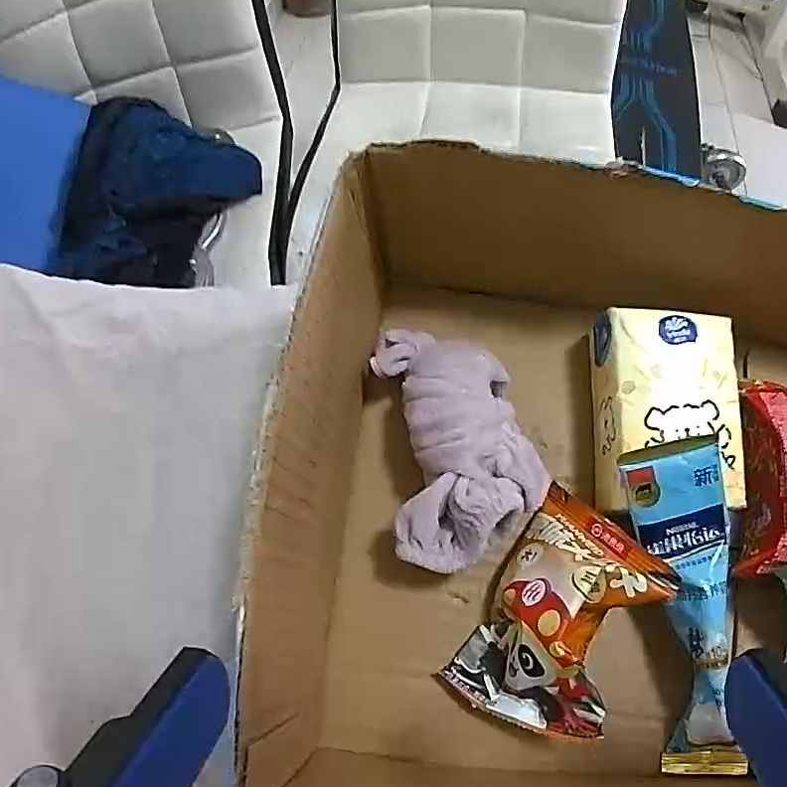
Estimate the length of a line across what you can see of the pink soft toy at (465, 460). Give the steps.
Real size ≈ 9.4 cm
Edges: (449, 339), (478, 558)
Size in pixels = √((478 − 449)² + (558 − 339)²) = 221 px
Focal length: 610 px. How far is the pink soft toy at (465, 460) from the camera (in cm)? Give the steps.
Depth = focal length × real size ÷ size in pixels = 610 × 9.4 ÷ 221 = 25.9 cm
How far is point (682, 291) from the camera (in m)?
0.279
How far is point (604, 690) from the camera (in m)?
0.270
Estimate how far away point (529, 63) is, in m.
0.700
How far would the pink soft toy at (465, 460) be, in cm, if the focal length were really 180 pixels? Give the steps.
Depth = focal length × real size ÷ size in pixels = 180 × 9.4 ÷ 221 = 7.7 cm
